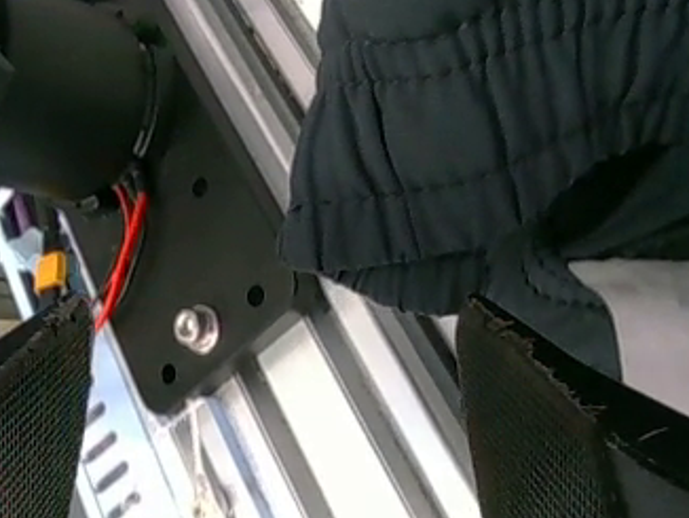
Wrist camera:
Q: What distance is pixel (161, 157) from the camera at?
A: It's roughly 25.8 centimetres from the lens.
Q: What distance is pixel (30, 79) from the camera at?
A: It's roughly 21.2 centimetres from the lens.
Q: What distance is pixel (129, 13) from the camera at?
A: It's roughly 28.3 centimetres from the lens.
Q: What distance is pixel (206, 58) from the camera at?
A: It's roughly 26.5 centimetres from the lens.
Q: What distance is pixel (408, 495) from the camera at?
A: It's roughly 21.7 centimetres from the lens.
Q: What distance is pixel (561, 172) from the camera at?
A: It's roughly 14.6 centimetres from the lens.
